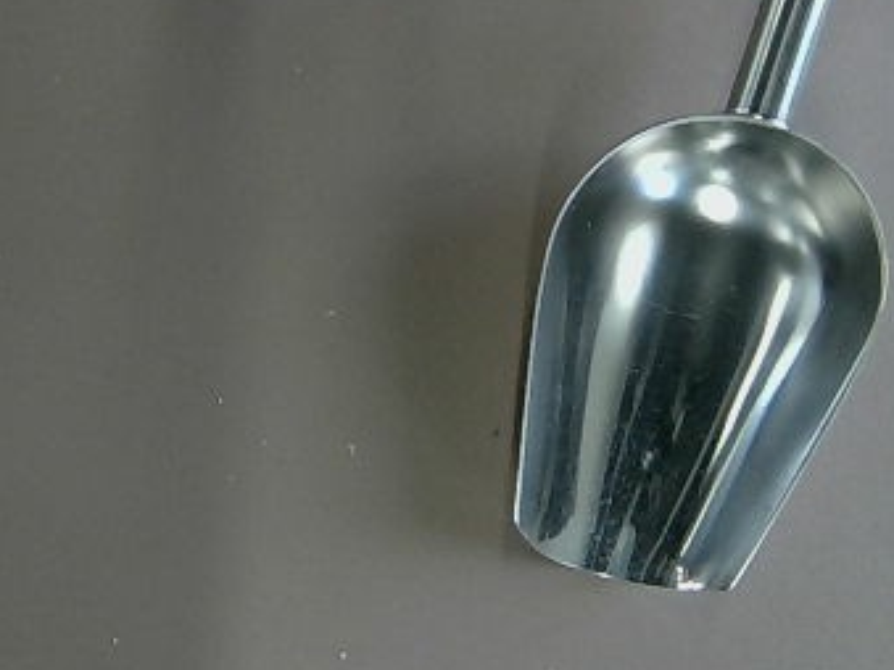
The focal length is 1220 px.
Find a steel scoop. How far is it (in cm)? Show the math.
Location: (710, 294)
Endpoints: (629, 143), (881, 250)
Size in the image = sqrt((881 - 629)^2 + (250 - 143)^2) = 274 px
Physical size: about 7.8 cm
Depth = focal length * physical size / size in the image = 1220 * 7.8 / 274 = 34.7 cm
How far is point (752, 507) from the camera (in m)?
0.368
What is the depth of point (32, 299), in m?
0.380
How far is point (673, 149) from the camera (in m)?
0.350
